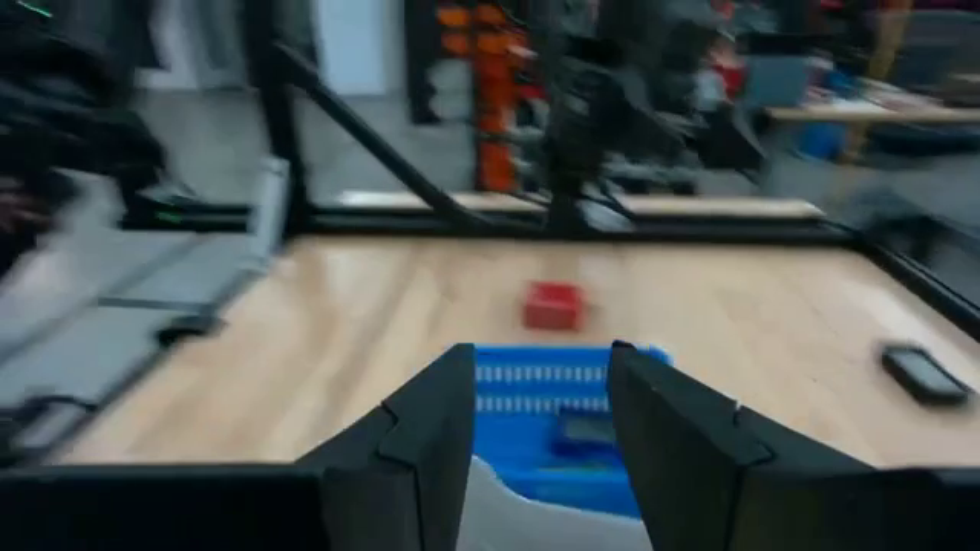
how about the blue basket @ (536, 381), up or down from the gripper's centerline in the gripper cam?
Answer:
Down
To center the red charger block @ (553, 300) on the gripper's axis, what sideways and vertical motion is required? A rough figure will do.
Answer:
2 inches to the right; 5 inches down
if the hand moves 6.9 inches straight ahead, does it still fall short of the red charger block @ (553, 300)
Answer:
Yep
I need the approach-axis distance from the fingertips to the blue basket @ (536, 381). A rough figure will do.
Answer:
8 inches
